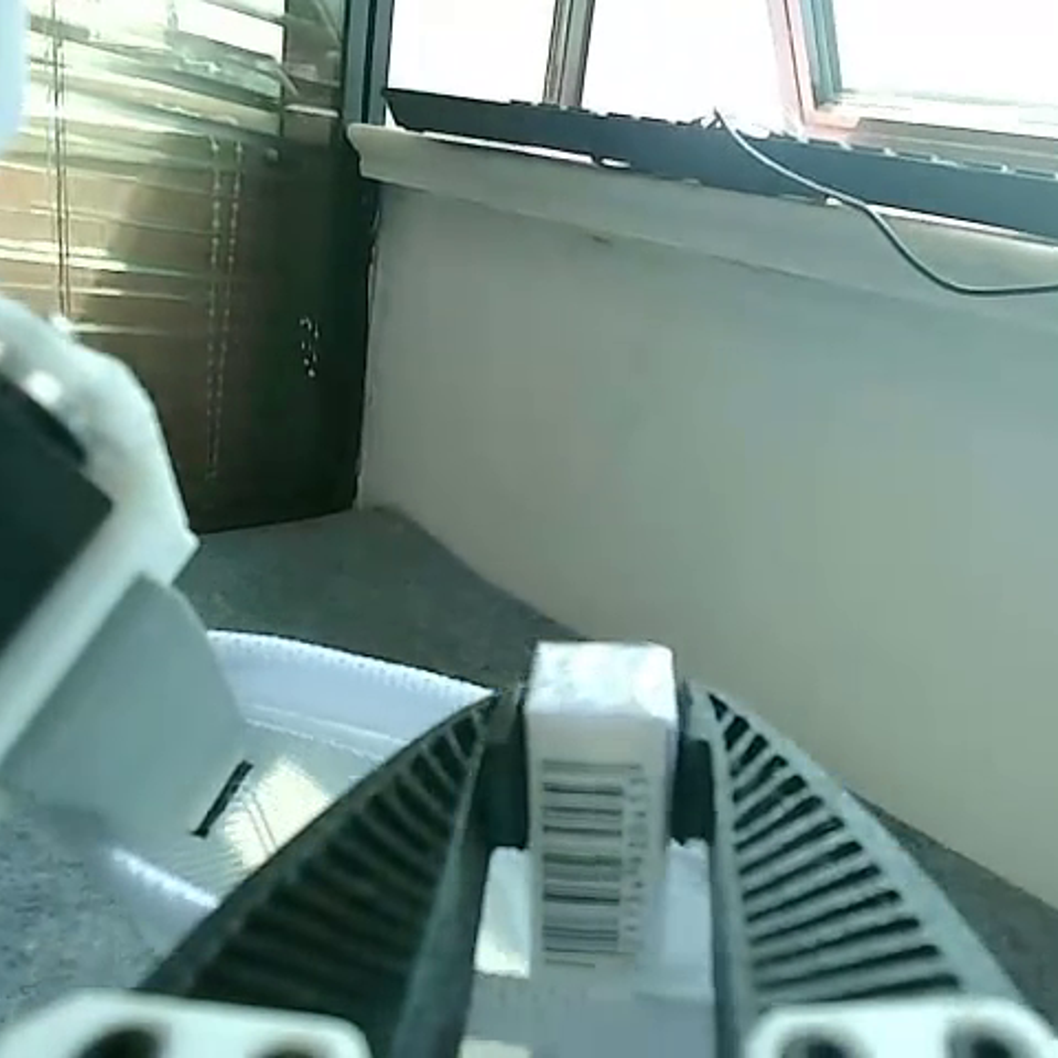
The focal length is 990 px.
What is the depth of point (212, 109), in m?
0.612
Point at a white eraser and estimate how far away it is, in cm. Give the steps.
Position in the image: (596, 792)
Edges: (600, 642), (600, 966)
Size in the image = 966 - 642 = 324 px
Real size ≈ 4.1 cm
Distance from the camera = focal length × real size / size in the image = 990 × 4.1 / 324 = 12.5 cm
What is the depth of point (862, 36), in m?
0.846
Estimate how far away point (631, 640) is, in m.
0.559
